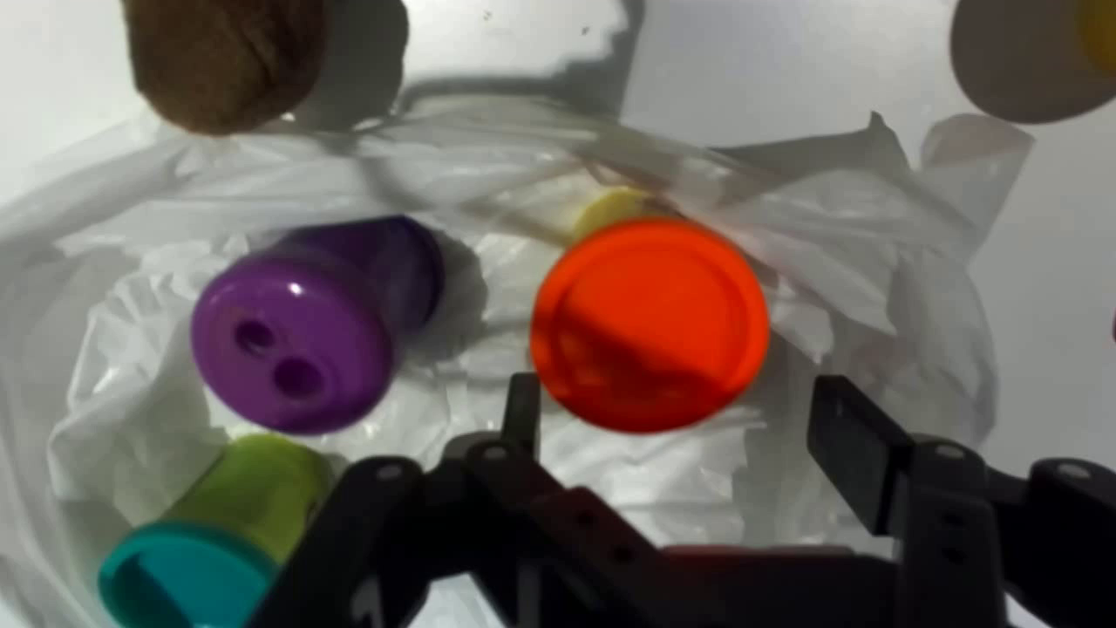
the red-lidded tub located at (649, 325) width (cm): 5.0
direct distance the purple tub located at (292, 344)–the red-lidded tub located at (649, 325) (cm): 7.8
